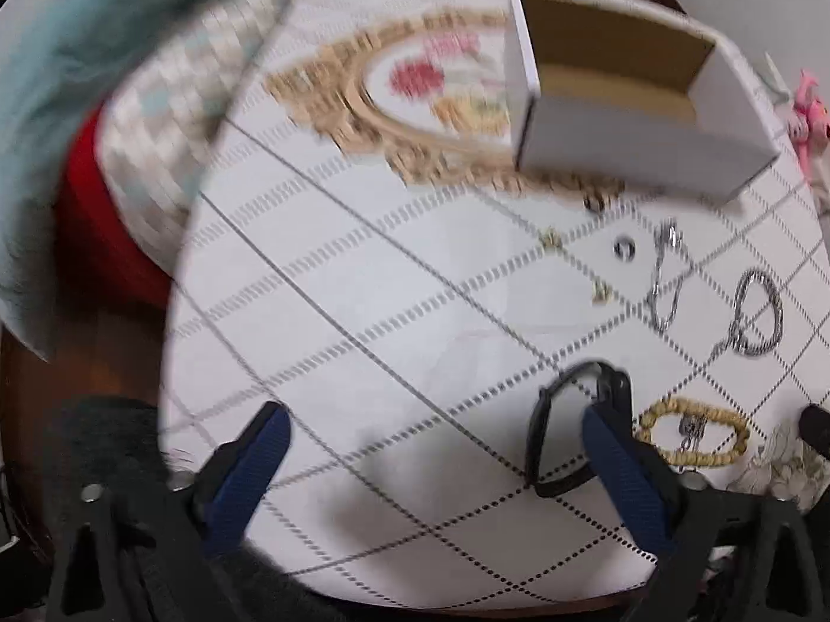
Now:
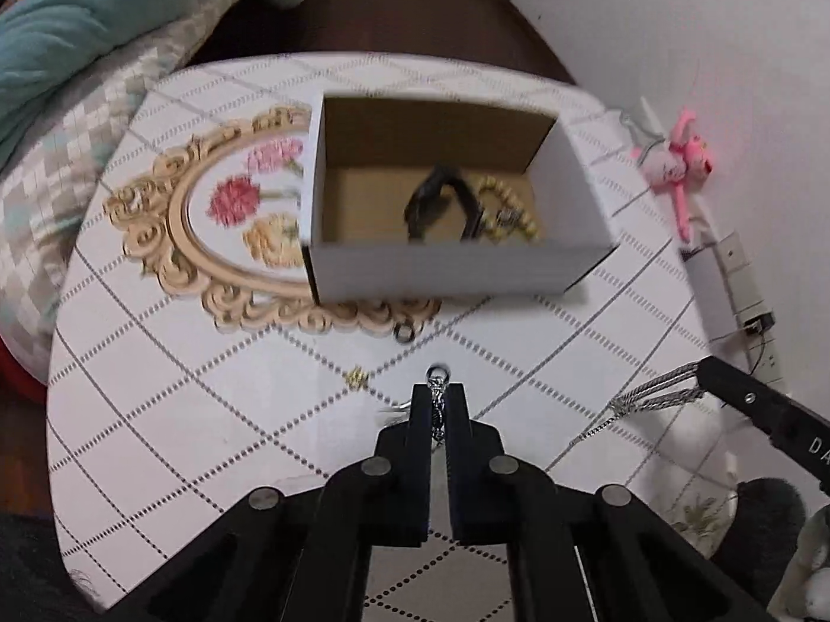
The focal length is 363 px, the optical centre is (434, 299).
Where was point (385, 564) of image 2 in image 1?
[556, 441]
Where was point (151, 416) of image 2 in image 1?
[317, 269]
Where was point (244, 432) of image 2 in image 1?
[430, 286]
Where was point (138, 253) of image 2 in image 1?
[307, 119]
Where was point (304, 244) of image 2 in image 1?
[531, 97]
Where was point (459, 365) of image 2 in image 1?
[643, 244]
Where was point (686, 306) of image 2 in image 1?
[818, 244]
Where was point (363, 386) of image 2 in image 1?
[558, 249]
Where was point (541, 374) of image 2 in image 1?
[708, 268]
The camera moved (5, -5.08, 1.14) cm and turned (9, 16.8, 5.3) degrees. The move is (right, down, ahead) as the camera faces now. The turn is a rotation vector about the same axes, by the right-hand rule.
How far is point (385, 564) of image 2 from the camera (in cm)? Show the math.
In image 1: (556, 441)
Lens distortion: too large to triangulate
Estimated depth ~ 16.5 cm
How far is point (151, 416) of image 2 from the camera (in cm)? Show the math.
In image 1: (317, 269)
Lens distortion: too large to triangulate
Estimated depth ~ 16.5 cm
